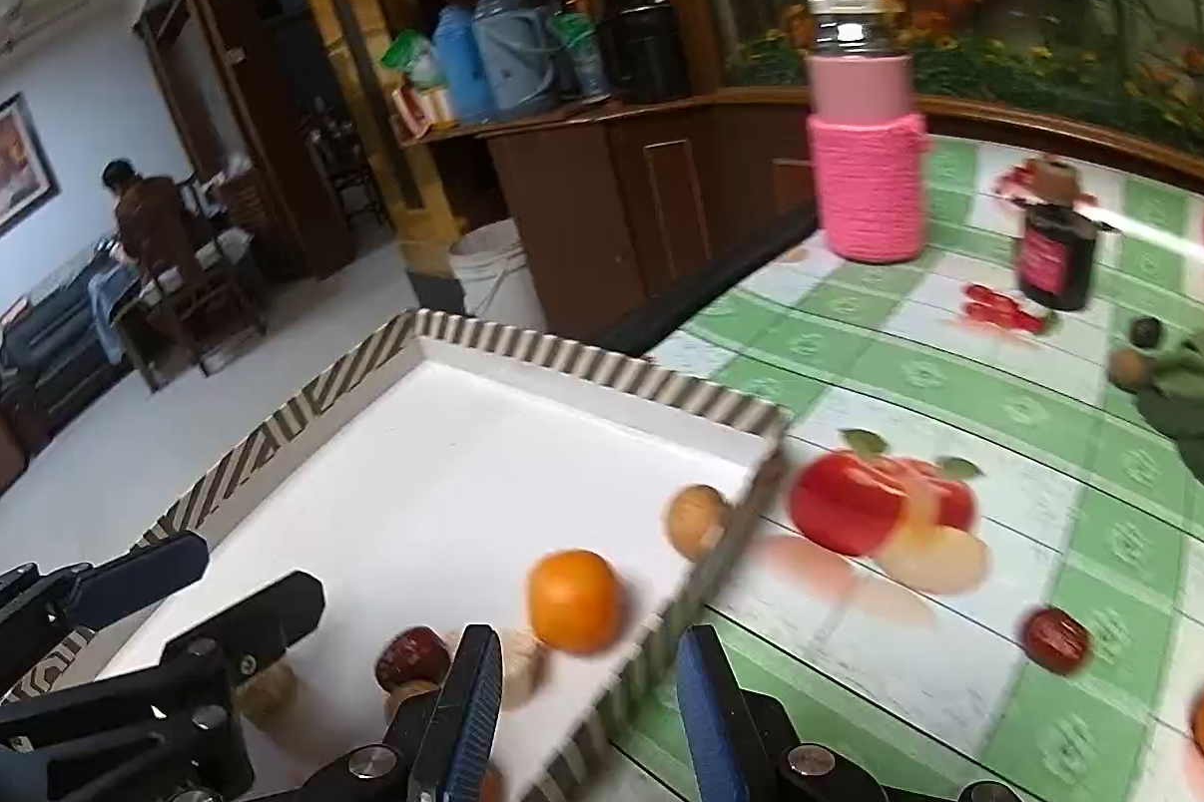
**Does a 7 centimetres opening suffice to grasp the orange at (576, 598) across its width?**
Yes

